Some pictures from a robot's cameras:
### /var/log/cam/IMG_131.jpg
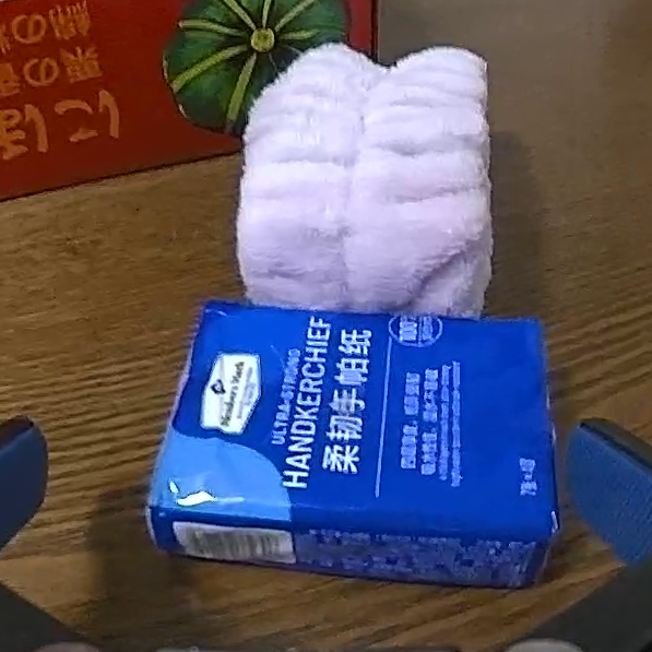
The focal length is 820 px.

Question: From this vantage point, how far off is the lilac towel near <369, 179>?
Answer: 174 mm

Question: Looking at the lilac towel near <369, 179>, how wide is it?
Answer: 54 mm

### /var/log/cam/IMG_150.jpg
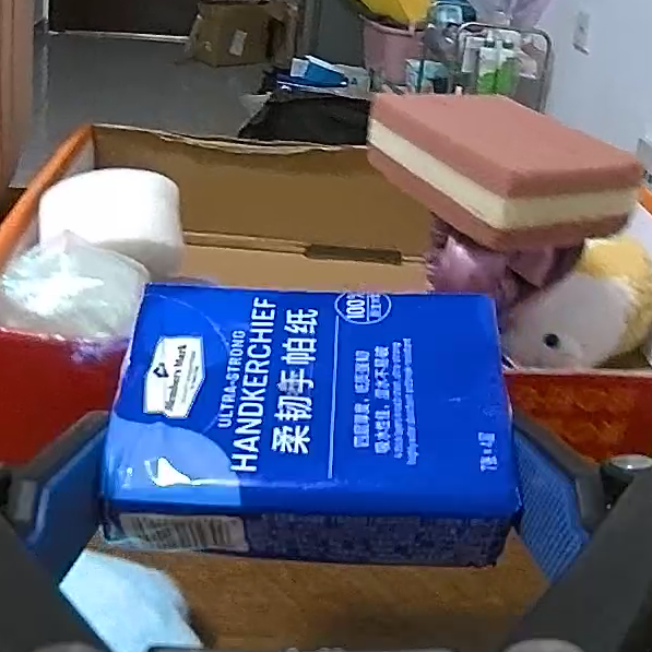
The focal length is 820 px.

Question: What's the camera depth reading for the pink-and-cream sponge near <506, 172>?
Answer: 271 mm

